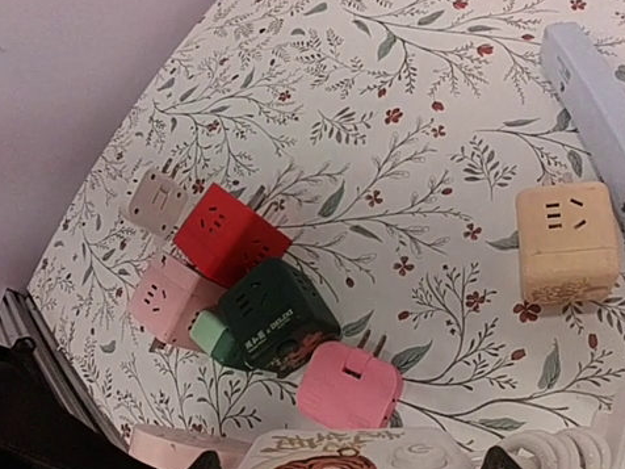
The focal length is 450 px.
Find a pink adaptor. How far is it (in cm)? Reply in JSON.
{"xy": [349, 389], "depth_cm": 28.3}
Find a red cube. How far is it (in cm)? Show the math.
Location: (223, 238)
Edge pixels: (206, 276), (253, 211)
Size in pixels = sqrt((253 - 206)^2 + (276 - 211)^2) = 80 px
Physical size ≈ 5.8 cm
Depth = focal length * physical size / size in pixels = 450 * 5.8 / 80 = 32.6 cm
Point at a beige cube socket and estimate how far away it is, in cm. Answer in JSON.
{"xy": [569, 233], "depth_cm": 22.3}
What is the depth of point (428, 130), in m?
0.352
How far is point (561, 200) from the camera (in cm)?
23.2
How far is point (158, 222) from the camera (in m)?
0.408
